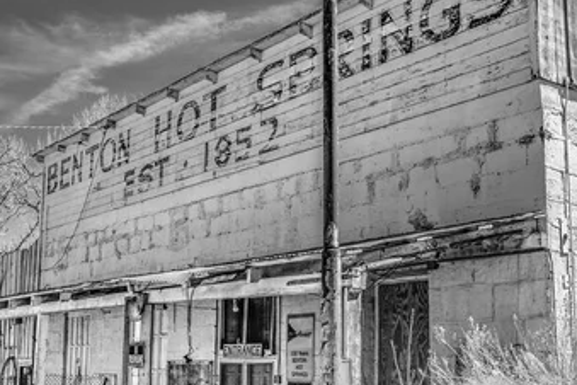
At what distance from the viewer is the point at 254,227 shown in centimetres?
1291

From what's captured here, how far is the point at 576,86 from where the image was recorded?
9374 mm

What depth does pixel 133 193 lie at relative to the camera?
16294 millimetres

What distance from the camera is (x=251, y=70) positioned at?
13716 mm

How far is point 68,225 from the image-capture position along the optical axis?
18699mm

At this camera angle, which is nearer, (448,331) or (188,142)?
(448,331)

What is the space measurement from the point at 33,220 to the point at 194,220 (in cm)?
2289

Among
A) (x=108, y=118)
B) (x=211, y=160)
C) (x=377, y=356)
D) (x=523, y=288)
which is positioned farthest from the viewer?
(x=108, y=118)

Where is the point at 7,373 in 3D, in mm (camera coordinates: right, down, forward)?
(-7241, 4669, 20197)

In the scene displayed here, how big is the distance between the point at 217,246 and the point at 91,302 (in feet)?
8.54

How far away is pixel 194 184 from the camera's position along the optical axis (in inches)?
570

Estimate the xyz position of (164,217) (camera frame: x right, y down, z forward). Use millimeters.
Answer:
(-2362, 468, 15199)

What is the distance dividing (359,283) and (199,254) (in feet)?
20.4

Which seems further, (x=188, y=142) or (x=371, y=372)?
(x=188, y=142)

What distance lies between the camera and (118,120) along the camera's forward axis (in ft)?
56.6

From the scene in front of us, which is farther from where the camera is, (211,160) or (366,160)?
(211,160)

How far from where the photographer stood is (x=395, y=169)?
415 inches

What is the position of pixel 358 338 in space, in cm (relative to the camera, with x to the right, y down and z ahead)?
(77, 162, 898)

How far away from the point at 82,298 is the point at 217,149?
3.64 meters

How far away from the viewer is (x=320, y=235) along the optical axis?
11.6m

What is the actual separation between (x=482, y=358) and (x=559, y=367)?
4.60 ft

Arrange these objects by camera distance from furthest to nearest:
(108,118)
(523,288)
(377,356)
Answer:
(108,118)
(377,356)
(523,288)

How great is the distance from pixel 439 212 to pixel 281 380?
3538 millimetres
